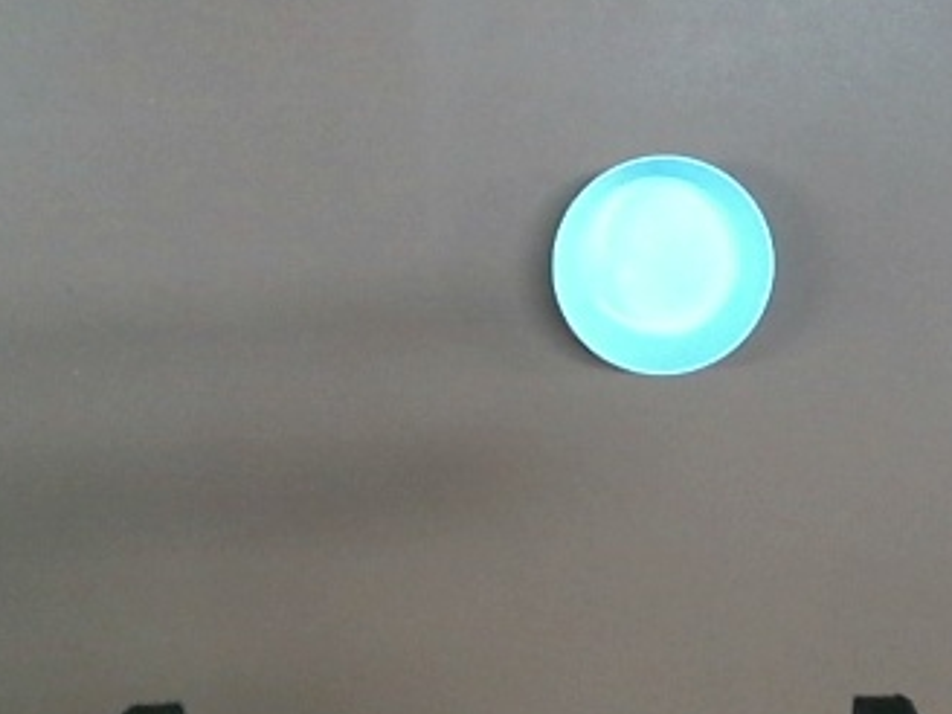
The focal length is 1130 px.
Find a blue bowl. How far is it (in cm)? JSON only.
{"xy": [663, 259], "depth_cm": 63.8}
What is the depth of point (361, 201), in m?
0.637
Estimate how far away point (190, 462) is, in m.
0.661
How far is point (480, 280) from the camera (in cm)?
64.5
